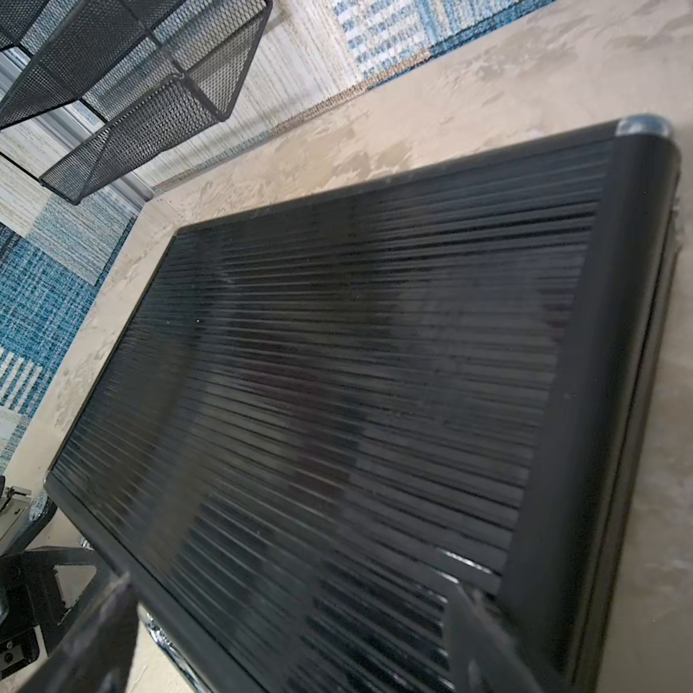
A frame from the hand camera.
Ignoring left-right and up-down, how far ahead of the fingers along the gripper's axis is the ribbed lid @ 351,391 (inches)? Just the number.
3.2

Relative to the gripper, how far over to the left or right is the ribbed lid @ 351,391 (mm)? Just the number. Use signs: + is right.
21

